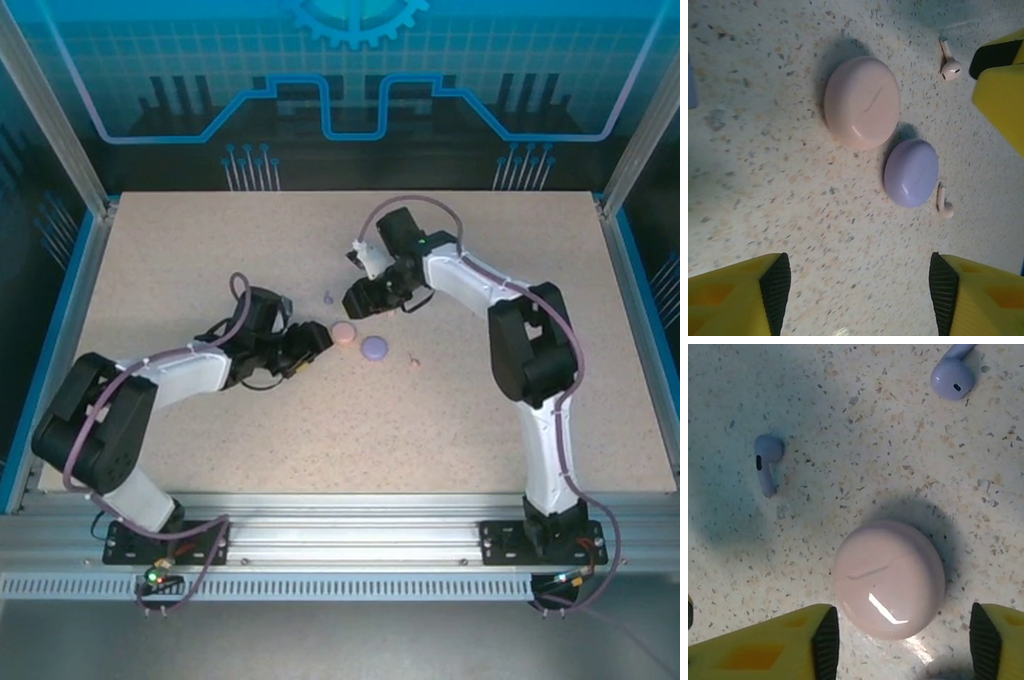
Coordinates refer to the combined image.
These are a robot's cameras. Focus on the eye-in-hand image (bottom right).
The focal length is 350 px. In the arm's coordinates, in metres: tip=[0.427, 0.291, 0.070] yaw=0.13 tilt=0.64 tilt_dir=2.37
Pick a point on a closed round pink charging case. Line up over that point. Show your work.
Closed round pink charging case: pixel (889, 579)
Going straight down, the gripper lands at: (962, 576)
Offset right in the picture ≈ -0.024 m
Offset up in the picture ≈ 0.001 m
Picture right, in the arm's axes = (cos(yaw), sin(yaw)) = (cos(0.13), sin(0.13)) = (0.992, 0.130)
Picture up, in the arm's axes = (-sin(yaw), cos(yaw)) = (-0.130, 0.992)
Move = offset right * picture right + offset up * picture up = -0.024 * (0.992, 0.130) + 0.001 * (-0.130, 0.992) = (-0.024, -0.002) m
New position = tip + move = (0.427, 0.291) + (-0.024, -0.002) = (0.403, 0.289) m
Length of the move = sqrt((-0.024)^2 + (-0.002)^2) = 0.024 m
Lined up already (within 0.02 m)? 0.024 >= 0.02, so no
